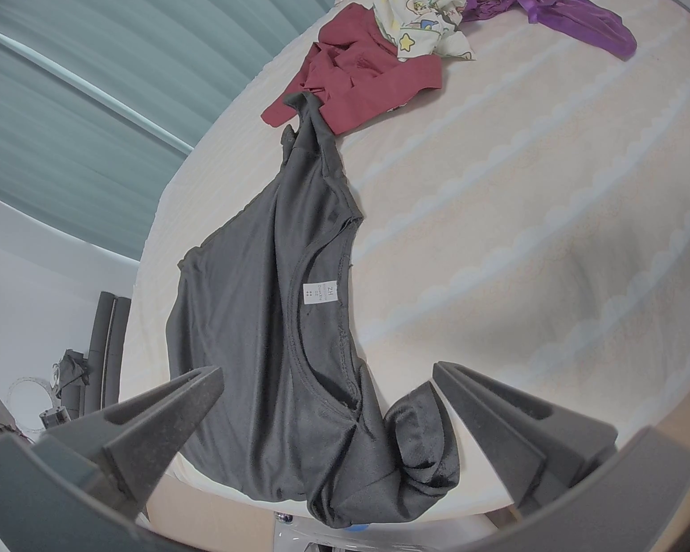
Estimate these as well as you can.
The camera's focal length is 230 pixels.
**Question:** Is the surface at [185, 335] nearer than 10 inches to the camera or not? Answer yes or no.
**Answer:** no

**Question:** Nearer to camera: the surface at [245, 282], or the surface at [176, 260]?
**Answer:** surface at [245, 282]

**Question:** Relative to the camera, is the surface at [229, 181] farther off than the surface at [139, 200]? Answer yes or no.
**Answer:** no

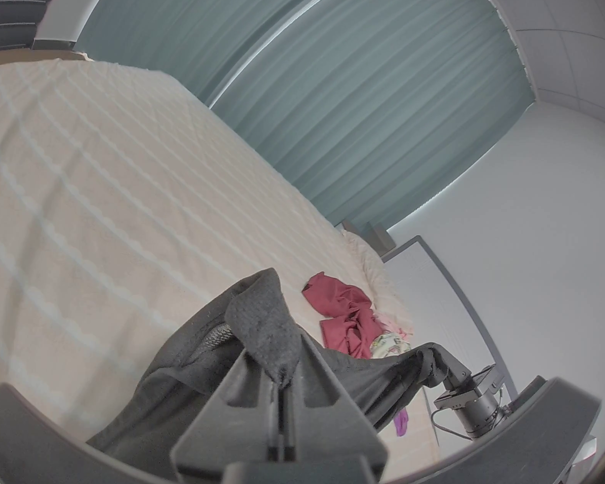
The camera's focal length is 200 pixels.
**Question:** Is the surface at [265, 157] nearer than 28 inches to the camera or not? Answer yes or no.
**Answer:** no

**Question:** Nearer to camera: the surface at [159, 287], or the surface at [229, 94]?
**Answer:** surface at [159, 287]

**Question:** Relative to the camera, is the surface at [404, 166] farther off than the surface at [370, 56]? Answer yes or no.
**Answer:** yes

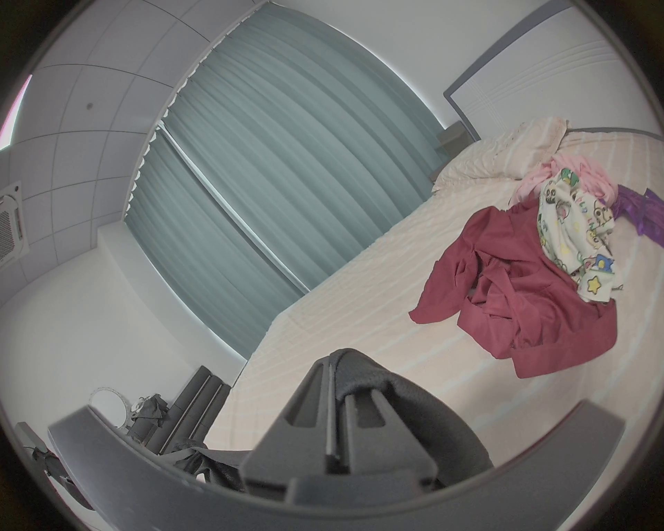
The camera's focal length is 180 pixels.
**Question:** Is the surface at [177, 355] nearer than 52 inches to the camera or not? Answer yes or no.
**Answer:** no

**Question:** Nearer to camera: the surface at [435, 164], or the surface at [348, 309]?
**Answer:** surface at [348, 309]

**Question:** Relative to the camera, is the surface at [211, 379] farther off than the surface at [257, 213]? Answer yes or no.
**Answer:** yes

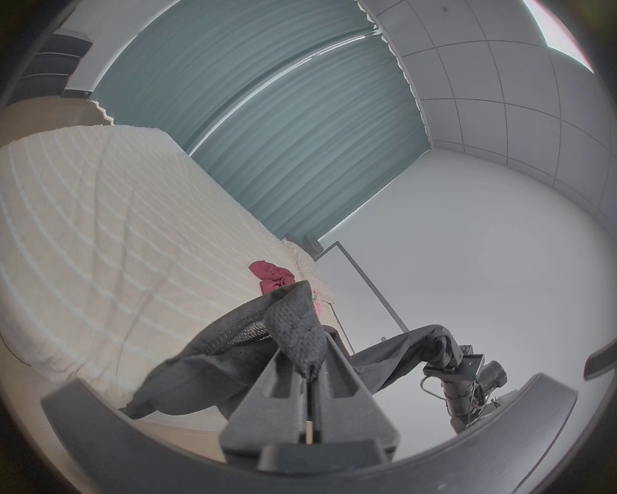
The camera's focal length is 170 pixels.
**Question:** Is the surface at [158, 217] nearer than 13 inches to the camera or not? Answer yes or no.
**Answer:** no

**Question:** Nearer to camera: the surface at [412, 386], or the surface at [321, 183]?
**Answer:** surface at [412, 386]

**Question:** Relative to the camera, is the surface at [335, 259] farther off than the surface at [401, 325]? Answer yes or no.
**Answer:** yes

